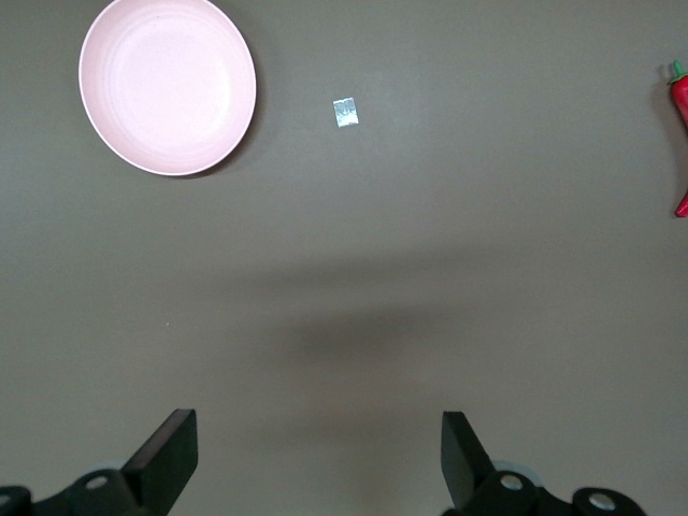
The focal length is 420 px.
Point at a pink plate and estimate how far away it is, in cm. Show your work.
Location: (168, 74)
Endpoints: (80, 87), (255, 87)
Span in the image = 255 - 80 = 175 px
Physical span ≈ 19.7 cm
Depth = focal length × physical span / span in the image = 420 × 19.7 / 175 = 47.3 cm
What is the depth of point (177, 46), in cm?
47.3
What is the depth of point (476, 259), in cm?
51.8
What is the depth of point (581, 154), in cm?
49.1
